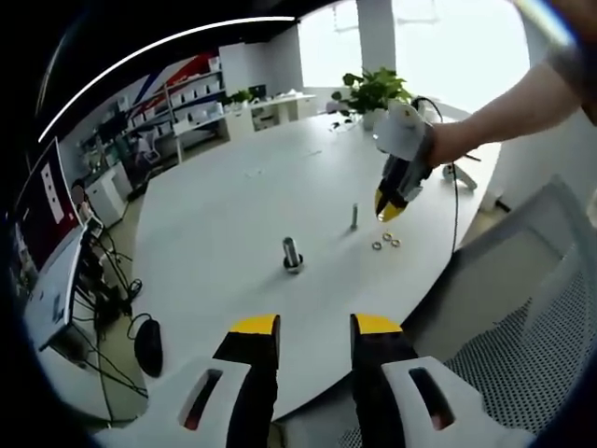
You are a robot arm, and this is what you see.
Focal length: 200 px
> Which one is farther, camera-wise: the thinner short stud @ (x=354, y=217) or the potted plant @ (x=373, y=91)?
the potted plant
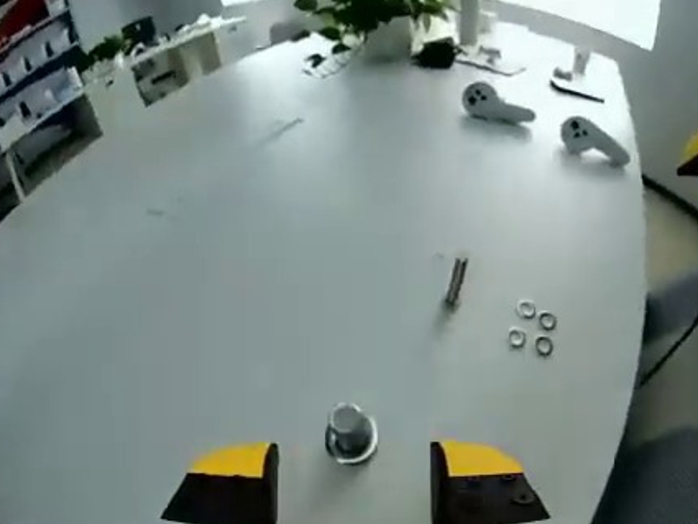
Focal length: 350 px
> Which one is farther, camera-wise: the stud @ (x=455, y=281) or the cylinder @ (x=349, y=432)?
the stud
